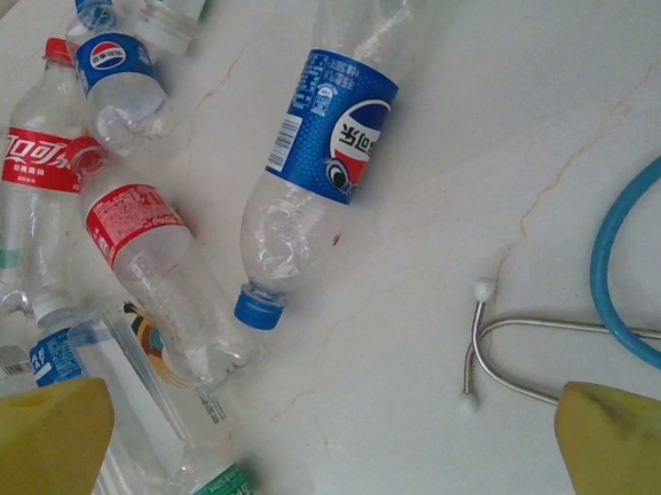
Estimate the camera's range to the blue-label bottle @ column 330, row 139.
25.3 cm

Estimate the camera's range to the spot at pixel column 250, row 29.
34.5 cm

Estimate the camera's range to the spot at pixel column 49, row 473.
7.6 cm

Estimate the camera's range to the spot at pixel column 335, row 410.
30.7 cm

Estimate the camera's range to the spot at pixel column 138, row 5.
39.9 cm

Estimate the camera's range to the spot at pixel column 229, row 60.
35.3 cm

